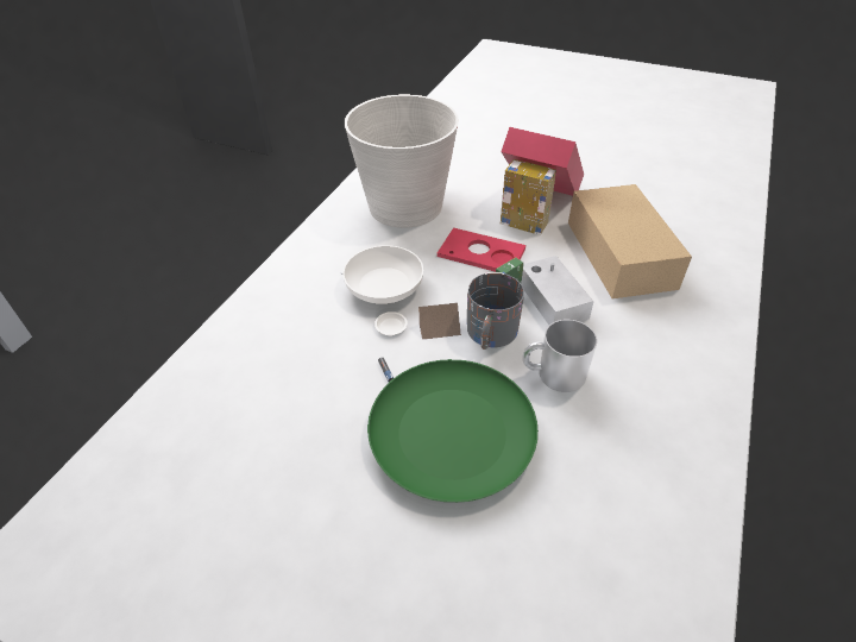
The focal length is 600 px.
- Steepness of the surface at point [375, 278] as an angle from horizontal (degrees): 0
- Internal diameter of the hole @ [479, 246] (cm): 4.1
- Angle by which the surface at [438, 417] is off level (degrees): 0
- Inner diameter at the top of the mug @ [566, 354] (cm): 6.8
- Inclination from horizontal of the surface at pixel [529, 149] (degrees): 43
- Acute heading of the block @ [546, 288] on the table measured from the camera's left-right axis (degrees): 70
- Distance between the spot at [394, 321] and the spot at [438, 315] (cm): 7.5
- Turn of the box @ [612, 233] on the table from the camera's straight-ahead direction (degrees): 9
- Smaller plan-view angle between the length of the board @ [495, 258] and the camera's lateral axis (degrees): 23
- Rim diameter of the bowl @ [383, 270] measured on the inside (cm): 13.0
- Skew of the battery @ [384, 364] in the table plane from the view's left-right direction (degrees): 67
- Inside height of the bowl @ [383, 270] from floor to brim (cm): 3.0
